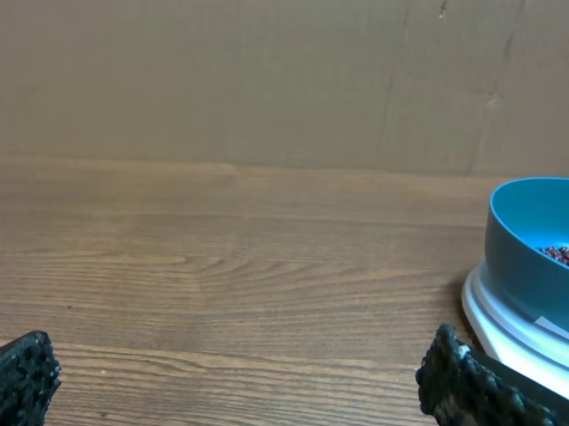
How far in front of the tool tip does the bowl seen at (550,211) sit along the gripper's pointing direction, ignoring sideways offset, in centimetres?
24.8 centimetres
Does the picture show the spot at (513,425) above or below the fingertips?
Below
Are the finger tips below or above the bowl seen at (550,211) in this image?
Below
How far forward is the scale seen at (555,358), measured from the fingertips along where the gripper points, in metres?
0.126 metres
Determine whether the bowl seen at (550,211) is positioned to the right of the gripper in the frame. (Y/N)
Y
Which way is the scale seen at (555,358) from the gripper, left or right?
Right
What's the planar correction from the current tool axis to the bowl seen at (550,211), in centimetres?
27.7 centimetres to the right and 7.8 centimetres down
